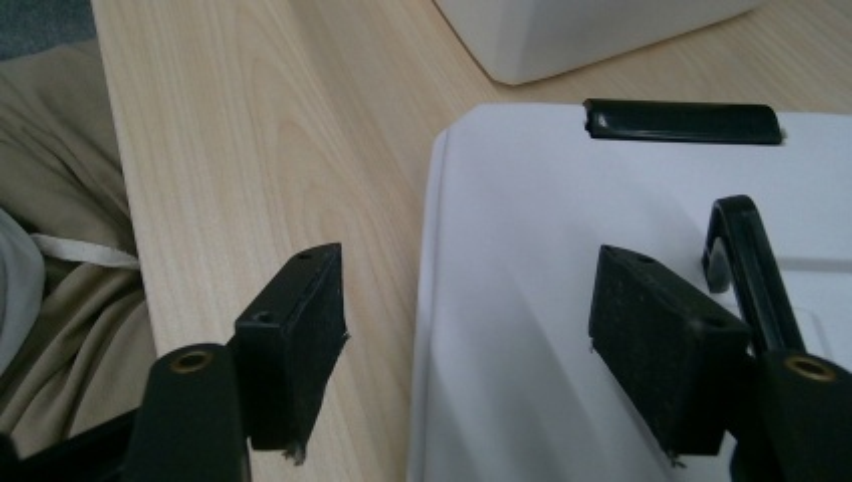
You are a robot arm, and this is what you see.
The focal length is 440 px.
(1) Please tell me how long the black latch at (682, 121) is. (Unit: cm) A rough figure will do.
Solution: Somewhere around 7 cm.
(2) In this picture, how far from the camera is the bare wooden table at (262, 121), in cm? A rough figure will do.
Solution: Close to 19 cm.
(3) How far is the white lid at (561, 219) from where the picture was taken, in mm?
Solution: Estimated at 141 mm.
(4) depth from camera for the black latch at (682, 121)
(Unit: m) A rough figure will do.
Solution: Roughly 0.15 m from the viewpoint.
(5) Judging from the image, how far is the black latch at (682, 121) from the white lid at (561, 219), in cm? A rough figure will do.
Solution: Roughly 6 cm in a straight line.
